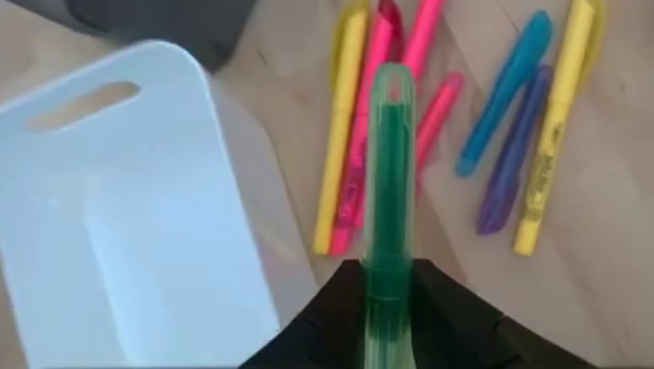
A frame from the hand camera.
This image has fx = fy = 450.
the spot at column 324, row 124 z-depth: 25 centimeters
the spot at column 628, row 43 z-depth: 21 centimeters
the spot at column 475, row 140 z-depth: 22 centimeters
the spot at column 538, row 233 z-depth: 21 centimeters
